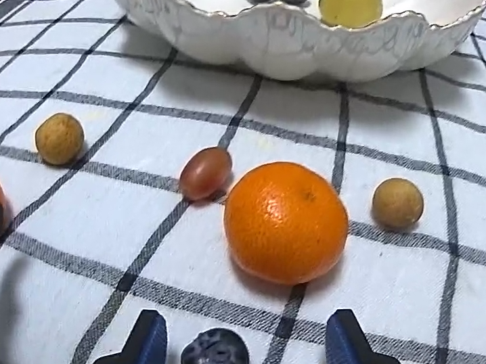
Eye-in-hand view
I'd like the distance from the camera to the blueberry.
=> Around 0.126m
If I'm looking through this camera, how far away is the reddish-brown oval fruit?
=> Around 0.180m
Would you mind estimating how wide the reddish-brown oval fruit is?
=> Around 0.019m
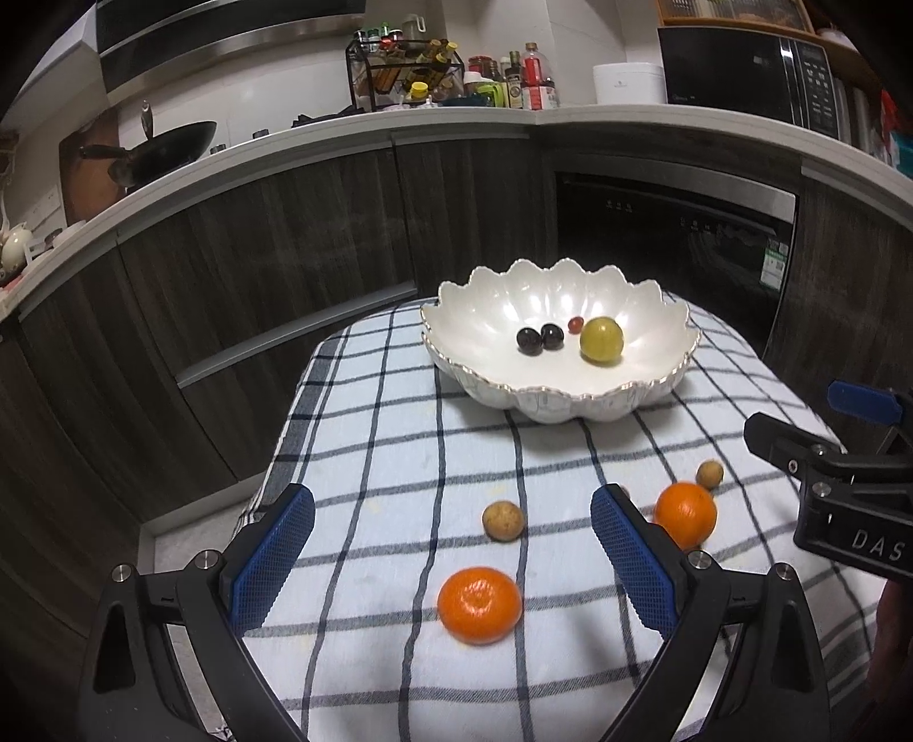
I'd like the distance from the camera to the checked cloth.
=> Around 0.285m
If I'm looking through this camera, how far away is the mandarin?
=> Around 0.151m
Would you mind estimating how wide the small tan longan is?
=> Around 0.028m
